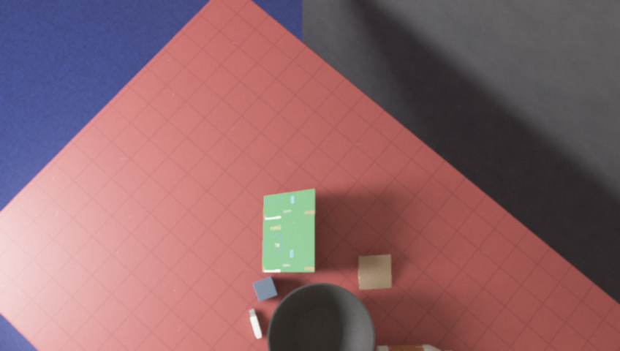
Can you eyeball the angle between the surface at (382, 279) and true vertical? 68°
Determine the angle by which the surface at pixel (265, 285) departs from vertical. 90°
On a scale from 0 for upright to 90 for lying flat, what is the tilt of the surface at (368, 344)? 17°
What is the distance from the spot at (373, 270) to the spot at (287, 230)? 16.3 centimetres
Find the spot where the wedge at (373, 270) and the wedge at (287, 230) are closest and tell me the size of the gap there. 7.6 centimetres
